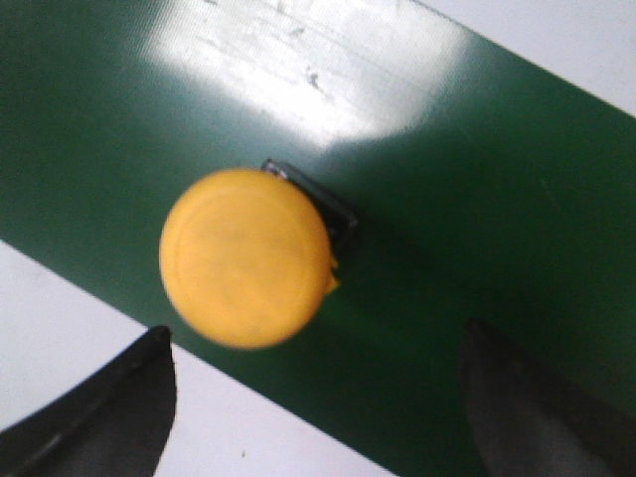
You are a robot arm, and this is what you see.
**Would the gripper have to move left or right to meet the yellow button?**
left

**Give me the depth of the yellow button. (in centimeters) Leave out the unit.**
10.4

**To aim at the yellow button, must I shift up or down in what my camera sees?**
up

